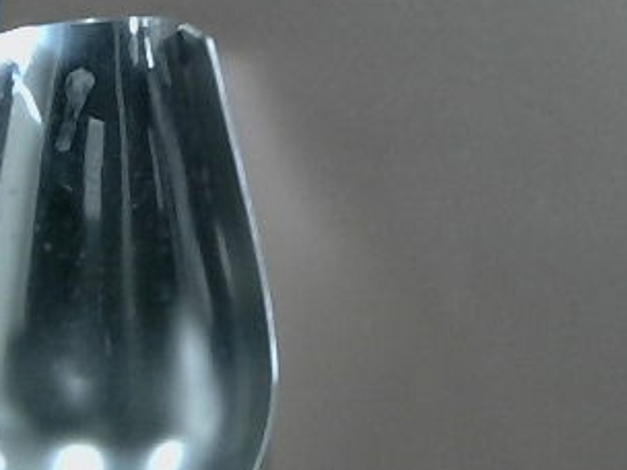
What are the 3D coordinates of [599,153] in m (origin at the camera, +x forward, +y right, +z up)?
(0.263, 0.076, 0.022)

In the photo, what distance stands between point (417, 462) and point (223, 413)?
5.4 cm

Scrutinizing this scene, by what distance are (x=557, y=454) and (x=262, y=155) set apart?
4.40 inches

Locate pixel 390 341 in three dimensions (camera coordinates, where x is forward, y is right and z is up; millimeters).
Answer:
(267, 21, -29)

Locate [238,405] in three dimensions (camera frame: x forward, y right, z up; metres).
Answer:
(0.261, -0.021, -0.046)

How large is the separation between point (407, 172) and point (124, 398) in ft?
0.322

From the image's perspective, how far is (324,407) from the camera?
0.268 metres

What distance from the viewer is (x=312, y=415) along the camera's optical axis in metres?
0.268

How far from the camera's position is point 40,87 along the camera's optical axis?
0.256 meters

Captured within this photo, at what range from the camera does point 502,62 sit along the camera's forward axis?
0.866ft

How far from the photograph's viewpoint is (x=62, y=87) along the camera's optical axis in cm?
25.6

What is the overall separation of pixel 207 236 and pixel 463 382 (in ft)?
0.260

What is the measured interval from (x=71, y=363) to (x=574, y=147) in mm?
147

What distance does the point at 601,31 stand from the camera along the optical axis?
0.262 meters

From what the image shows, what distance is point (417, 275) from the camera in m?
0.266

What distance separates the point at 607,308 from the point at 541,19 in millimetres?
79

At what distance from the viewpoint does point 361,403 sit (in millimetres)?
268

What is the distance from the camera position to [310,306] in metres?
0.268
